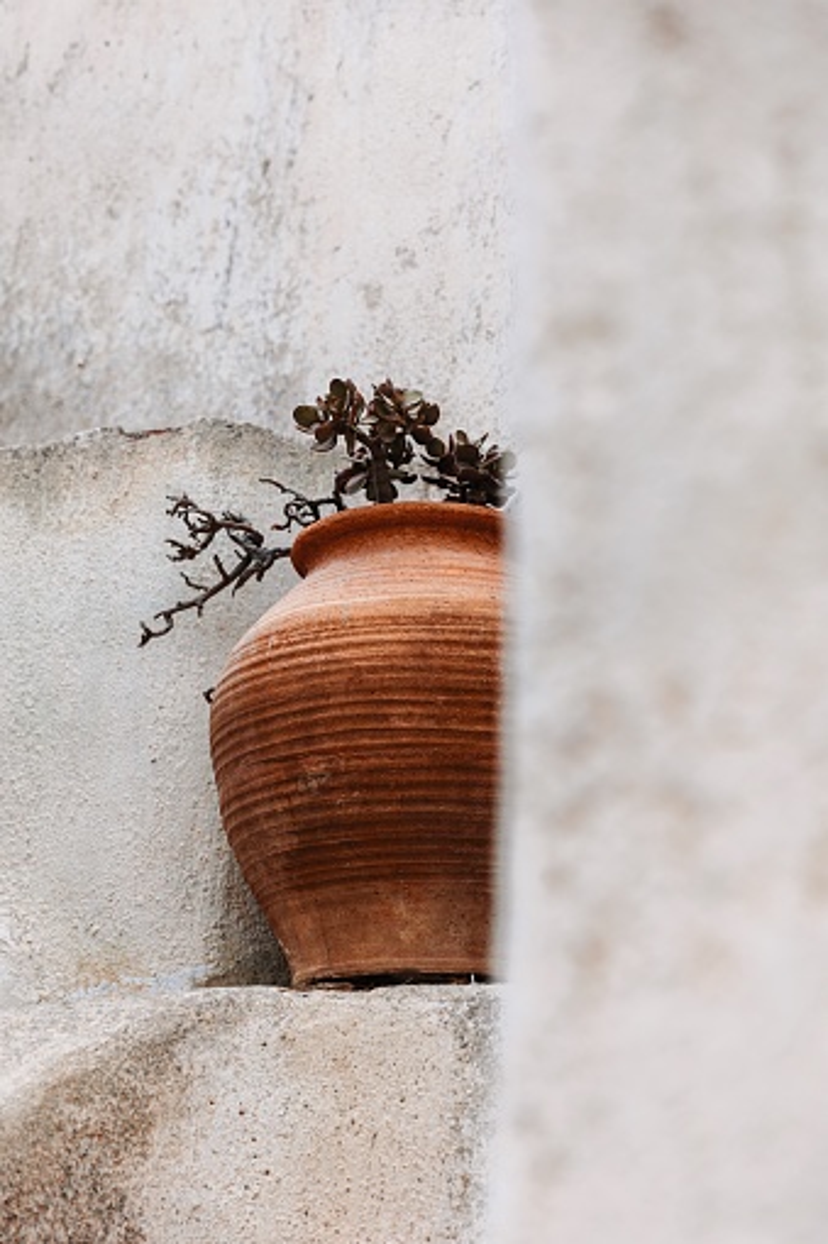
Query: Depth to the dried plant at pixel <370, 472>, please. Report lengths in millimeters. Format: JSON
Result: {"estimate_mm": 2391}
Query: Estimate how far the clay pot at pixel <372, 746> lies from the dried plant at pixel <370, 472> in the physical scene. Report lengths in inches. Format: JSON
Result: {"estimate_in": 12.2}
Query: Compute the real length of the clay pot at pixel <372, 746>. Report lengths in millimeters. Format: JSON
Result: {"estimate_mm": 375}
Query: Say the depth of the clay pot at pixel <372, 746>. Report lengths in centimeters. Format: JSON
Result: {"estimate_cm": 217.9}
